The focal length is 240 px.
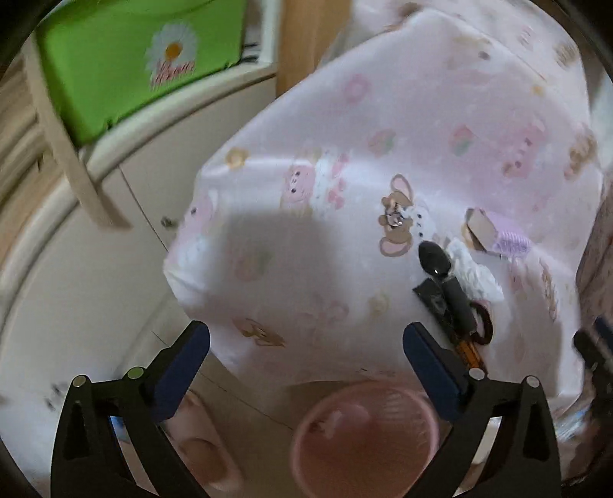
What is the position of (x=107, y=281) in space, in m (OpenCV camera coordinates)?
(-0.350, 0.046, 0.305)

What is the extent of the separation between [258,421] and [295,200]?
50.0 centimetres

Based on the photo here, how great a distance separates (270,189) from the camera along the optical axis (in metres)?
0.209

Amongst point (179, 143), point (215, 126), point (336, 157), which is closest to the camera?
point (336, 157)

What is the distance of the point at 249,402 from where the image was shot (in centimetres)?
45.8

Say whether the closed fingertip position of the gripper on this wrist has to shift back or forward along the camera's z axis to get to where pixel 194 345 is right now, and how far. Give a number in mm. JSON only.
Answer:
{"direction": "back", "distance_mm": 45}

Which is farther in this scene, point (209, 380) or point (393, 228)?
point (209, 380)

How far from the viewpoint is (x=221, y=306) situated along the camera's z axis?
163 millimetres

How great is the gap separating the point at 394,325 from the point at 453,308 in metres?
0.051

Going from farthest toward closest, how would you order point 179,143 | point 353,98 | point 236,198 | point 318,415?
point 179,143 > point 318,415 > point 236,198 > point 353,98

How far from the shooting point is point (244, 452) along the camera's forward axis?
389 millimetres

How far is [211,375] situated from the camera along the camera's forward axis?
47.8 cm

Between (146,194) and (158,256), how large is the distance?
147 millimetres

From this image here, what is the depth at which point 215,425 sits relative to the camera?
0.416 meters

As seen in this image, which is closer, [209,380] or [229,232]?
[229,232]

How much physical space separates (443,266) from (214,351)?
0.798ft

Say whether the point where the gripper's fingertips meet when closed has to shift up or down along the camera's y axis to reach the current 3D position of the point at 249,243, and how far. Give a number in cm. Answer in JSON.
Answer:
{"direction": "up", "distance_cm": 4.4}

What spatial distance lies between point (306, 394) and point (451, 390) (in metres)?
0.511

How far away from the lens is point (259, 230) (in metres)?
0.185

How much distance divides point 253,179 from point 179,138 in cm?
24.0

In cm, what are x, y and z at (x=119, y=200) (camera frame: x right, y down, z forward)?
(-28.6, -8.5, 27.2)

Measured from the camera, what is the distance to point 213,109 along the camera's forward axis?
0.358 meters

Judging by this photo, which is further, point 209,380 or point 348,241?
point 209,380

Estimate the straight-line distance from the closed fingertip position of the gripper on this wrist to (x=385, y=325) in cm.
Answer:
6.4

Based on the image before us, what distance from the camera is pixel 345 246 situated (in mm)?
187

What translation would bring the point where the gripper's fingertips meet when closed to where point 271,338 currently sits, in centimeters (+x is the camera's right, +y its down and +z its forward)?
(-3.2, 4.4, 8.4)

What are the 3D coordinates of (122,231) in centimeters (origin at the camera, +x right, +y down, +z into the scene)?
(-30.5, -4.0, 30.5)
